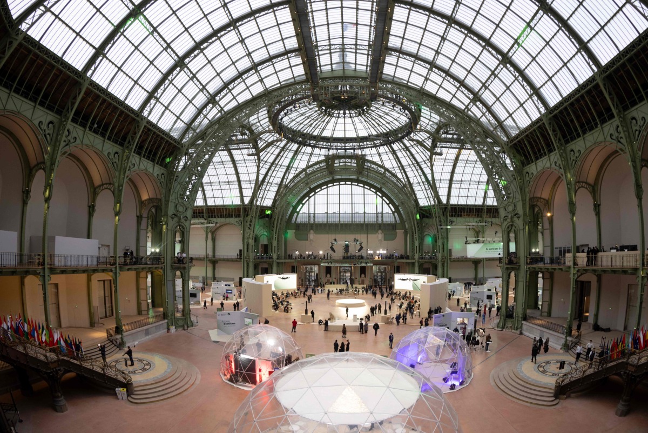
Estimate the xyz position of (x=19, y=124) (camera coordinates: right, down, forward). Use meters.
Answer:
(-15.98, -4.84, 20.28)

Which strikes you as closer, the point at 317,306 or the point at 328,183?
the point at 317,306

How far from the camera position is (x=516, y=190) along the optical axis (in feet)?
101

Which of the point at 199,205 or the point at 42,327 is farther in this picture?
the point at 199,205

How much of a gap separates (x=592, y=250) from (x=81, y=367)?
29.9 metres

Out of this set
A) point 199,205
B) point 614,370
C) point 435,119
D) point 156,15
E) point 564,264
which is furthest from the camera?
point 199,205

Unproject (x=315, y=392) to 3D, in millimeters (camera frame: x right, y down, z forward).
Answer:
(-258, 5097, 11203)

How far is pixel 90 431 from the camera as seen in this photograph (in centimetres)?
1487

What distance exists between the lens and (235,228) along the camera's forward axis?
6381 centimetres

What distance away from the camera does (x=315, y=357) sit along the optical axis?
14156mm

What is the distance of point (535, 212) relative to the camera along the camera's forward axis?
35.1m

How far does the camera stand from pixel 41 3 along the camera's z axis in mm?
16734

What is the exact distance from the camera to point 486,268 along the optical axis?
211 ft

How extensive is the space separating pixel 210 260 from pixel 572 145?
53.3 metres

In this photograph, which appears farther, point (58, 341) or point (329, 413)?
point (58, 341)

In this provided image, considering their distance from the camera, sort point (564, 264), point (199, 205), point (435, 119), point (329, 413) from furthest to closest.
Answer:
point (199, 205) → point (435, 119) → point (564, 264) → point (329, 413)

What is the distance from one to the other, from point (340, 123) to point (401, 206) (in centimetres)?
2040

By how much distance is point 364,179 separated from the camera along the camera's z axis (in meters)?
64.8

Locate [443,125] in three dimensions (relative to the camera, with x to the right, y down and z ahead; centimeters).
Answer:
(1162, -881, 3759)

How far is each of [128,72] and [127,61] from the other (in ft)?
2.63

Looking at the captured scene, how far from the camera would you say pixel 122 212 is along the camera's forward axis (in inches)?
1299

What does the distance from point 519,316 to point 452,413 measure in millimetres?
21622

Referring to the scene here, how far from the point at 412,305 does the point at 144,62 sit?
31.6 meters
